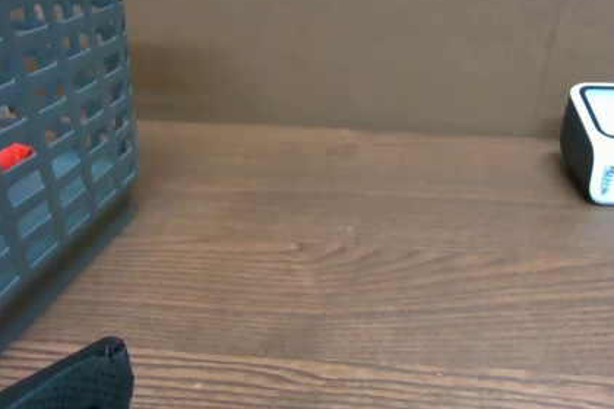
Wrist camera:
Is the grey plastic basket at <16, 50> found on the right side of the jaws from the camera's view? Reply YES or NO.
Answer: NO
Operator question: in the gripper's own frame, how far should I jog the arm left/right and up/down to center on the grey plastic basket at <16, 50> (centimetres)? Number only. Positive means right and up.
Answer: (-19.8, 3.0)
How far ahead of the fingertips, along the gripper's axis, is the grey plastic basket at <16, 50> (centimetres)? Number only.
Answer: 19.8
